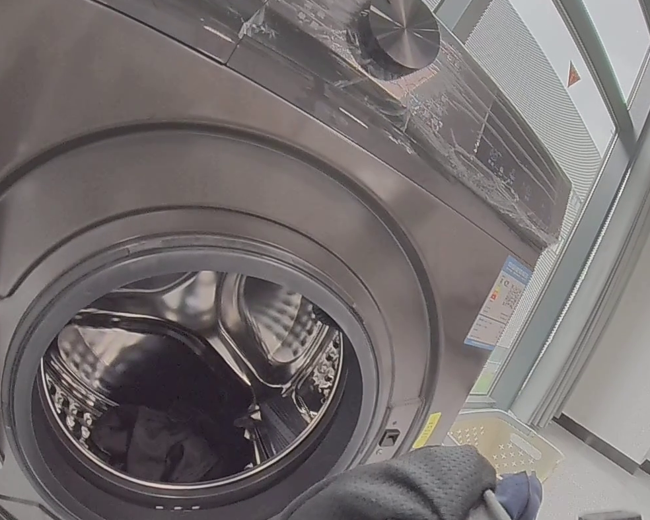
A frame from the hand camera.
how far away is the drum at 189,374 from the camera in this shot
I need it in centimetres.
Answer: approximately 54.7cm
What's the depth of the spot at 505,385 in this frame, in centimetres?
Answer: approximately 177.8cm
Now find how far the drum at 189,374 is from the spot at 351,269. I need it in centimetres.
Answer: approximately 40.2cm
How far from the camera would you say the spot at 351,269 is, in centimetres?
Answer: approximately 27.6cm
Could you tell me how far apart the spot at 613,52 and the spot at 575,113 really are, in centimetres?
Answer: approximately 55.6cm
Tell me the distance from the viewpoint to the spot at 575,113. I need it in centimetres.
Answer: approximately 138.5cm
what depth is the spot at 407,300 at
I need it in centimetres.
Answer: approximately 30.2cm
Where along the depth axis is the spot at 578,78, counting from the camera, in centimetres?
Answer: approximately 130.5cm
